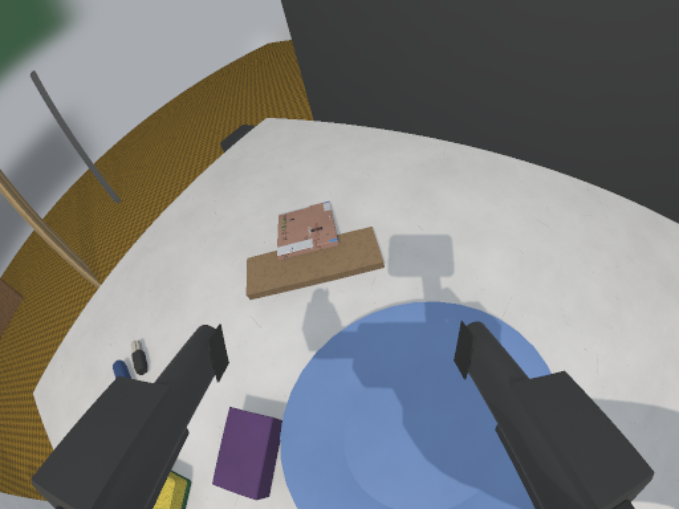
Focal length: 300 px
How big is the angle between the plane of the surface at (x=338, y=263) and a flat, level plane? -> 0°.
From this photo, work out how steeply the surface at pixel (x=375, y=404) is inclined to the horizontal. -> 0°.
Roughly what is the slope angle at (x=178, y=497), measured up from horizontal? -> 90°.
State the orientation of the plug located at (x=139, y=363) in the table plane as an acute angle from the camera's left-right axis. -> 55°.
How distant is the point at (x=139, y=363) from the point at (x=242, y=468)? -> 163 mm.
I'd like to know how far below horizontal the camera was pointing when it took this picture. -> 52°.
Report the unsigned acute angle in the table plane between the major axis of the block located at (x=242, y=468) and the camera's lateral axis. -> 81°.
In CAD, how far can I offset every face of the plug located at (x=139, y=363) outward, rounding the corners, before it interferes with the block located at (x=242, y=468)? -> 124 mm.
